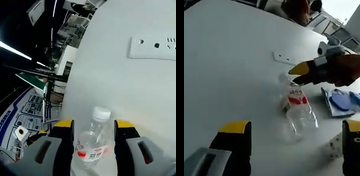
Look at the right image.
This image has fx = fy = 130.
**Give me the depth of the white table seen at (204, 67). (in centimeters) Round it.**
About 29 cm.

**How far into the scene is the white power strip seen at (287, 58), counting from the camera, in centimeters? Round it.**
About 49 cm.

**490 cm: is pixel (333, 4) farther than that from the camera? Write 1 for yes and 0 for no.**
0

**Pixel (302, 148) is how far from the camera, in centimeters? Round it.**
About 26 cm from the camera.

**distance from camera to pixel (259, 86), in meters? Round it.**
I'd estimate 0.33 m.

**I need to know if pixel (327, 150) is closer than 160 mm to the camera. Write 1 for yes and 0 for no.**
0

